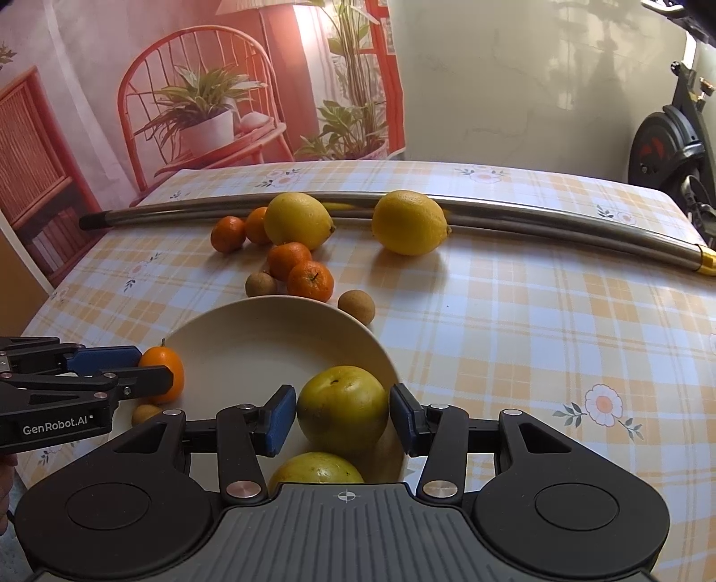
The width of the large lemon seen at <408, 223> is 59 millimetres.
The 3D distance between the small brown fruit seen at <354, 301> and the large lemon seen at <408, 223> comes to 79 millimetres.
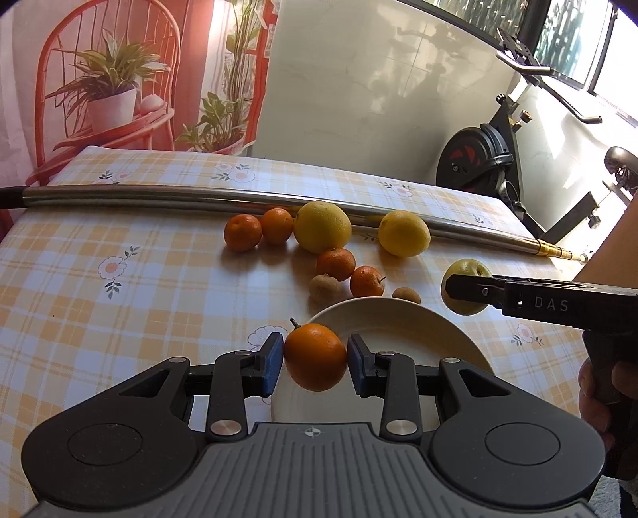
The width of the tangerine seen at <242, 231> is 38 millimetres.
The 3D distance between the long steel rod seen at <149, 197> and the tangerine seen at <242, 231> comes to 132 millimetres.
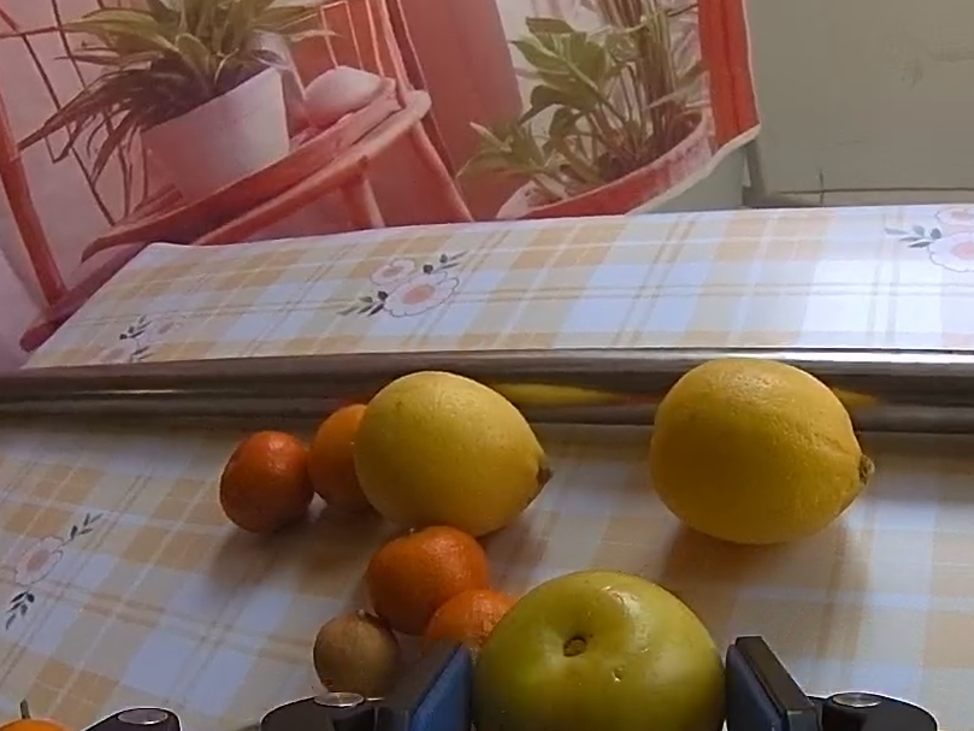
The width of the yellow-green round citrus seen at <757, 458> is 61 millimetres.
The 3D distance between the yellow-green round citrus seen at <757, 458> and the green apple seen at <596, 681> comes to 128 millimetres.
